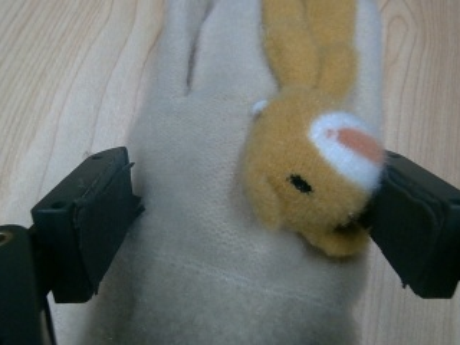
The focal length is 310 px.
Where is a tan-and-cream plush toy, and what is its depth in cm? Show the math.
Position in the image: (314, 163)
Opposite edges: (252, 128), (371, 128)
Apparent size = 371 - 252 = 119 px
True size ~ 2.8 cm
Distance from the camera = focal length * true size / apparent size = 310 * 2.8 / 119 = 7.3 cm
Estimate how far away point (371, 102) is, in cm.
10.7
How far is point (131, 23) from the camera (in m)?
0.153
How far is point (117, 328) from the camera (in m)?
0.087
